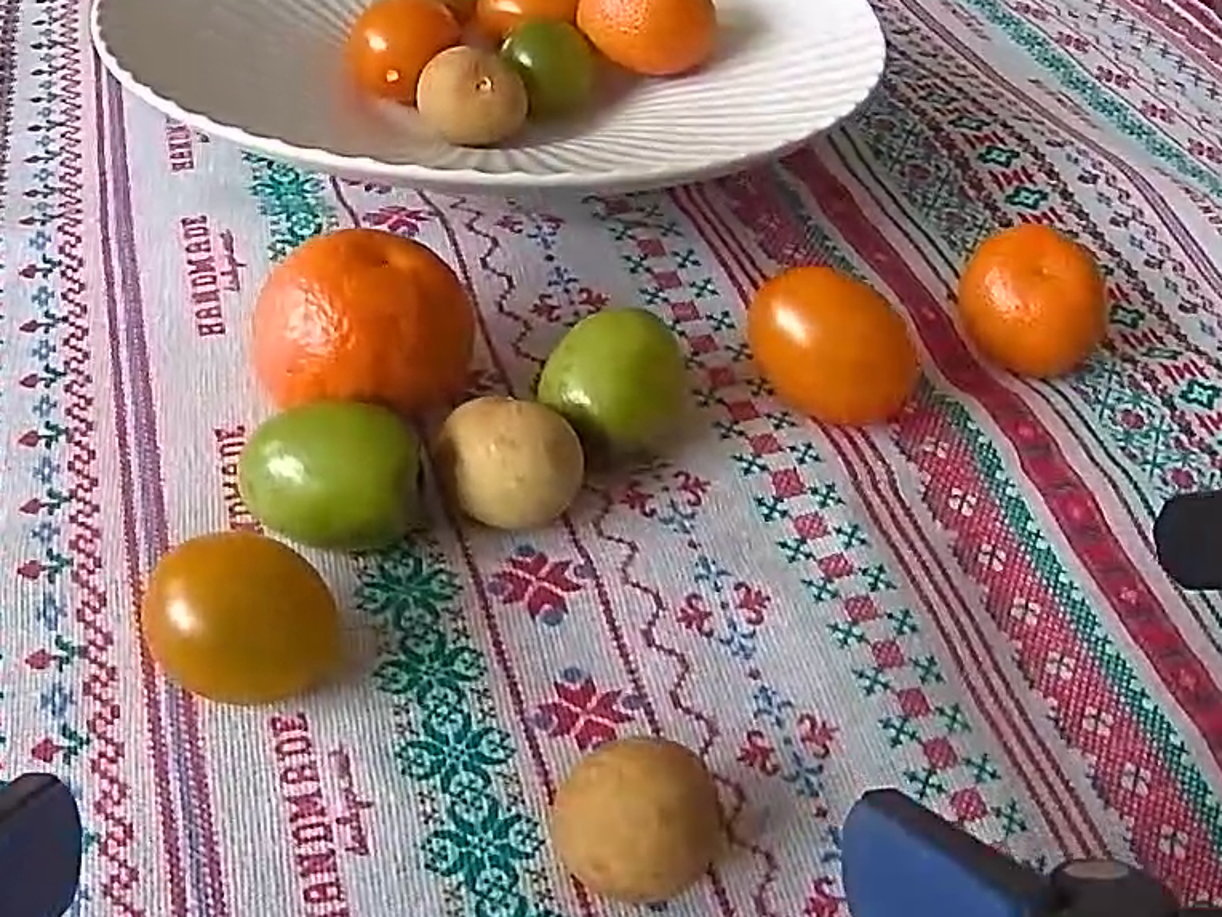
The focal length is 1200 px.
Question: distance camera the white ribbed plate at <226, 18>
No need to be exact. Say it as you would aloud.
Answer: thirty-one centimetres

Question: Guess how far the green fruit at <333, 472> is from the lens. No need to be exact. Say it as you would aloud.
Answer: twenty centimetres

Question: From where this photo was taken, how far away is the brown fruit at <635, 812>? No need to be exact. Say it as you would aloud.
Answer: sixteen centimetres

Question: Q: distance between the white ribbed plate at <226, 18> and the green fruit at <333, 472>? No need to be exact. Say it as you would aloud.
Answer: eighteen centimetres

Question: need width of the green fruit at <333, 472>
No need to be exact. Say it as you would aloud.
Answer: three centimetres

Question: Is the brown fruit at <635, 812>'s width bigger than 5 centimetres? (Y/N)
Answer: N

